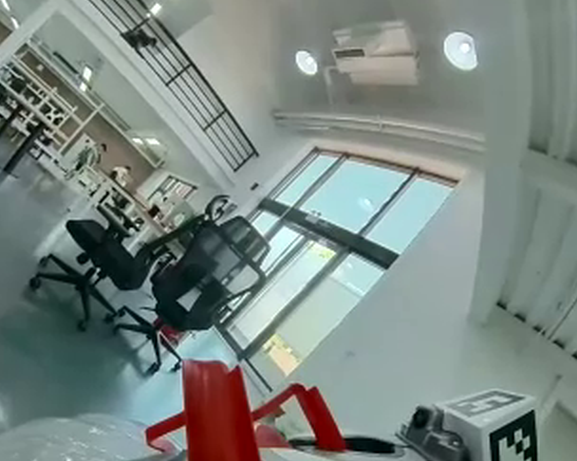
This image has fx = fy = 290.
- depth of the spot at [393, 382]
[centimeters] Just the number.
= 278.3
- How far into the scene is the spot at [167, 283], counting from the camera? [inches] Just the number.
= 65.2
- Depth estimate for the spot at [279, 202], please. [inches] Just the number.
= 244.0
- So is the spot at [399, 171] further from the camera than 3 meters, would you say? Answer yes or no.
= yes
